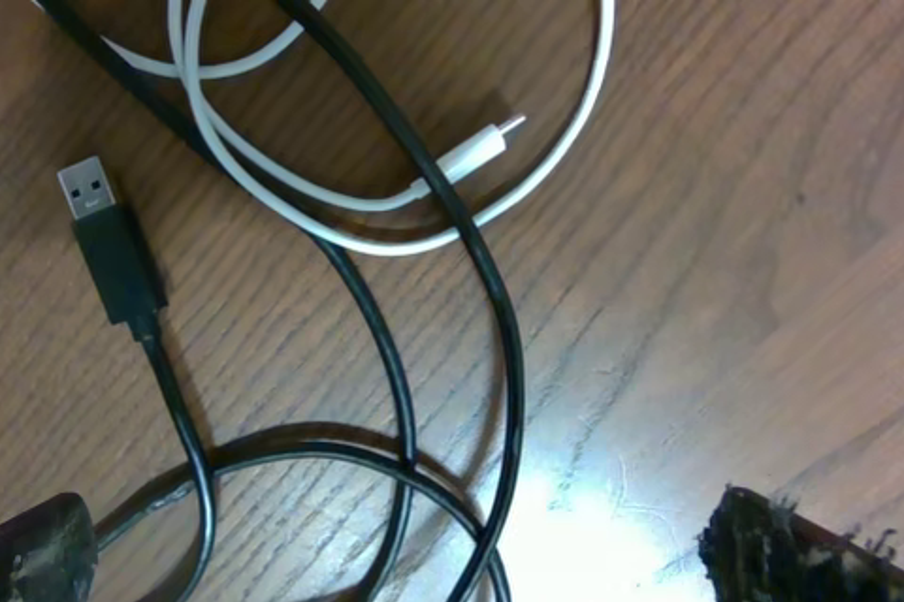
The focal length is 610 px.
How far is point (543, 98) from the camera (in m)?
0.152
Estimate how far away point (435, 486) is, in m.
0.168
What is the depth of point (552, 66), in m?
0.150
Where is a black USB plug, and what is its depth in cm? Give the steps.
Pixel: (121, 264)
Edge pixels: (81, 163), (150, 336)
Size in the image = √((150 - 81)² + (336 - 163)²) = 186 px
Real size ≈ 4.5 cm
Distance from the camera = focal length · real size / size in the image = 610 · 4.5 / 186 = 14.8 cm
